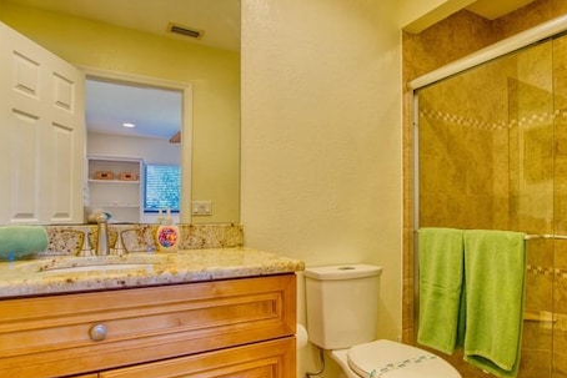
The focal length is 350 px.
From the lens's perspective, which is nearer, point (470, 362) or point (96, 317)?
point (96, 317)

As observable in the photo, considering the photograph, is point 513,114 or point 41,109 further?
point 513,114

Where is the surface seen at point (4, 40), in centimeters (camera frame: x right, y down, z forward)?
(-91, -48, 122)

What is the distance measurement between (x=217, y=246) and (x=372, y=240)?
844mm

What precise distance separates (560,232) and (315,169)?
1.41m

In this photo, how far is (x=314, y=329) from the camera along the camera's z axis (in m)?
1.56

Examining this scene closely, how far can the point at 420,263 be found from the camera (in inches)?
72.7

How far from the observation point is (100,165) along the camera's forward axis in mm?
1329

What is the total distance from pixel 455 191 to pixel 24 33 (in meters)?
2.09

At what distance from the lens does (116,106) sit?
1364 mm

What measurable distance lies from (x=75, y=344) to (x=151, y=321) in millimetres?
150

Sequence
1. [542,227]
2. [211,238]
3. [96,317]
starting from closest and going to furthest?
[96,317]
[211,238]
[542,227]

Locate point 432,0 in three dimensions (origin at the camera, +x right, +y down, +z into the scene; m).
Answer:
(0.76, -0.94, 1.81)

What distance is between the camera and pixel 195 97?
4.94 ft

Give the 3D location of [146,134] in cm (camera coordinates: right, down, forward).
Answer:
(-53, -21, 140)

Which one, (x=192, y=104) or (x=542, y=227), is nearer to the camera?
(x=192, y=104)

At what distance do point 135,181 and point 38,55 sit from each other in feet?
1.69

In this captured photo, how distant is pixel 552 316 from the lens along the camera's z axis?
70.4 inches

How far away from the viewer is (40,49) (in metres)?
1.28

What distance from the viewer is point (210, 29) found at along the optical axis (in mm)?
1555

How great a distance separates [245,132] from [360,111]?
0.65 meters

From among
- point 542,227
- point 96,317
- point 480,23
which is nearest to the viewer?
point 96,317

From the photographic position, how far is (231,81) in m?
1.56
